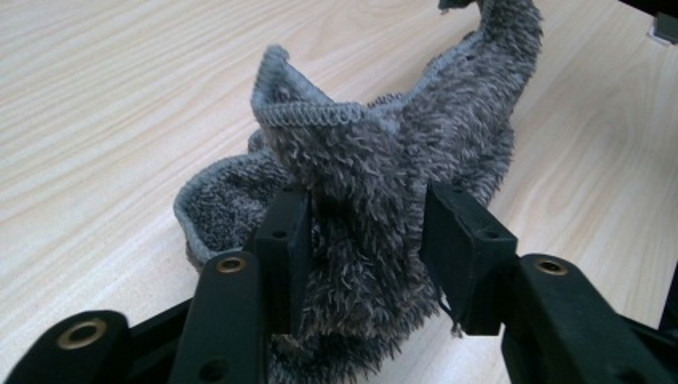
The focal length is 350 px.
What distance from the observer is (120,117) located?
193 mm

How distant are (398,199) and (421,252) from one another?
0.017m

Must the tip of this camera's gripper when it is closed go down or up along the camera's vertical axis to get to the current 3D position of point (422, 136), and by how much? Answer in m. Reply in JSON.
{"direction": "up", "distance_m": 0.027}

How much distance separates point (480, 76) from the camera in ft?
0.520

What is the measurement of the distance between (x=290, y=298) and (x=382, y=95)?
0.594ft

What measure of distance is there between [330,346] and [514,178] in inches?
5.86

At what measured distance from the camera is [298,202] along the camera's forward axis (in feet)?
0.292

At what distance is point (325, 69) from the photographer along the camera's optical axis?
23.5cm

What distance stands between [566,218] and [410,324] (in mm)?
137

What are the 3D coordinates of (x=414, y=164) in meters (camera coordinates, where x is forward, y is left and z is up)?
(0.115, -0.025, 0.009)

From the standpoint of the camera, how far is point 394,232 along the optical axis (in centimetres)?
9.7

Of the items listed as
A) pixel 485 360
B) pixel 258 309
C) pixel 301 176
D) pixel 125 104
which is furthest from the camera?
pixel 125 104

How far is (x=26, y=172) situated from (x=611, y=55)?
415 mm

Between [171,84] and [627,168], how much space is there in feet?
0.960

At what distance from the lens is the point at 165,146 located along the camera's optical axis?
18.6 centimetres

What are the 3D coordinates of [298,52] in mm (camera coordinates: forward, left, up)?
(241, 29, 98)

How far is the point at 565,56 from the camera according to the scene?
0.280 m

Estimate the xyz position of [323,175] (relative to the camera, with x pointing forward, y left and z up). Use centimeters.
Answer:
(9.3, 0.4, 0.5)

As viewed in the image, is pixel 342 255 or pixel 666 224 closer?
pixel 342 255

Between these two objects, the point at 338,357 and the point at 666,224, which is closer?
the point at 338,357

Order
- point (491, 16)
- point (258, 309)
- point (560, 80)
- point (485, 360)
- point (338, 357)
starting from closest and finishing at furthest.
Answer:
point (258, 309), point (338, 357), point (485, 360), point (491, 16), point (560, 80)

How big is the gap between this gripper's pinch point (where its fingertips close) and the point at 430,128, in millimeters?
45

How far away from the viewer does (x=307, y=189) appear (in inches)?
3.81

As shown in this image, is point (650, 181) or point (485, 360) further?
point (650, 181)

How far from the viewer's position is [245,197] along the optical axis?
12.9 cm

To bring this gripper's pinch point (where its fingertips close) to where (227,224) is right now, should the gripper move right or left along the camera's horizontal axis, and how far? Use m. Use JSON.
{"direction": "left", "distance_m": 0.049}

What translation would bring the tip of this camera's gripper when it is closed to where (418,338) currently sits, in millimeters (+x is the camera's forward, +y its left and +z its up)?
(37, -25, -56)
